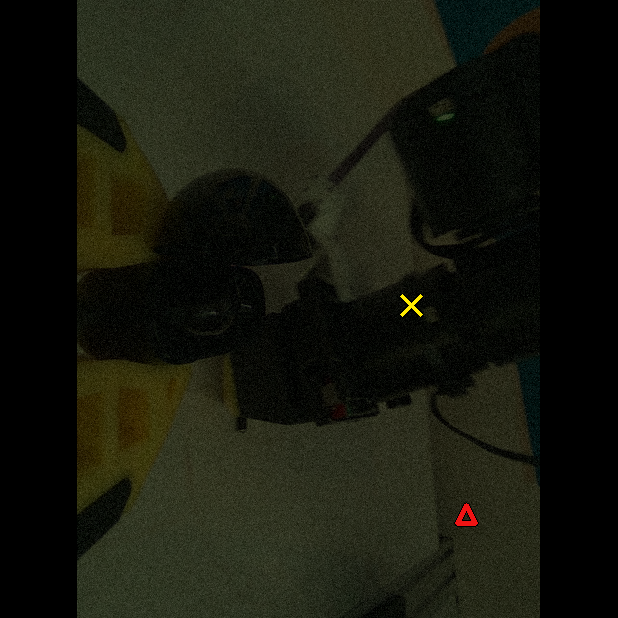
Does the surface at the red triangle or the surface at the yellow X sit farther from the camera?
surface at the red triangle
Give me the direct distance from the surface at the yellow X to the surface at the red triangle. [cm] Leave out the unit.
52
